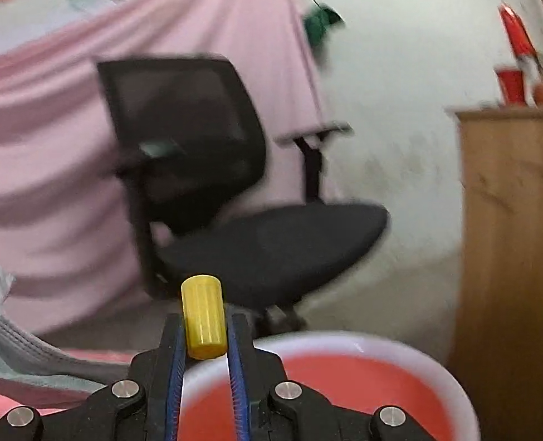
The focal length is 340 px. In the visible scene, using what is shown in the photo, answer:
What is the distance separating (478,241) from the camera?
2.016 feet

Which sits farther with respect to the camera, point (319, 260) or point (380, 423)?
point (319, 260)

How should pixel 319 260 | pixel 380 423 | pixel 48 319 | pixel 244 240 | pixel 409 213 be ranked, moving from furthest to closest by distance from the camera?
1. pixel 409 213
2. pixel 48 319
3. pixel 244 240
4. pixel 319 260
5. pixel 380 423

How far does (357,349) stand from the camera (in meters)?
0.33

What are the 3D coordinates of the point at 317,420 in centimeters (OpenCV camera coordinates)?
(1.2, 4.4, 6.7)

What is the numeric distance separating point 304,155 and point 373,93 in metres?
0.64

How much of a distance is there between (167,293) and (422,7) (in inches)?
71.21

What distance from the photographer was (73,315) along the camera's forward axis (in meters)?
0.93

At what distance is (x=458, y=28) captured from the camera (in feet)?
5.04

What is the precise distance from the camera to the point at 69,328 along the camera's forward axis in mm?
932

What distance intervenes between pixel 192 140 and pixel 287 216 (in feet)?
1.00

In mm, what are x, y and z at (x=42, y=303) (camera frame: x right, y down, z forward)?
(-727, 267, 896)

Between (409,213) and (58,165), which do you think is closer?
(58,165)

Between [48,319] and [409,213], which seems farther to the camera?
[409,213]

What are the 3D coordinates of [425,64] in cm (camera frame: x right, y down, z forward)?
(79.1, -75.4, 144.3)

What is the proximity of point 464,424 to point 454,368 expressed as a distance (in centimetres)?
62.4

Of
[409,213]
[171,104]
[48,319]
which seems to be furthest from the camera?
[409,213]

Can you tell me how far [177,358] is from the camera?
8.9 cm

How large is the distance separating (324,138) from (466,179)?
0.39m

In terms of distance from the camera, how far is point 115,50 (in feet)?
3.00

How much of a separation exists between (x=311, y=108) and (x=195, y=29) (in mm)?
479

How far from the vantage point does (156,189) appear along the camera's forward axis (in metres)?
0.79

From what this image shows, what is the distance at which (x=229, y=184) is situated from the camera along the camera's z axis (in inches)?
37.77
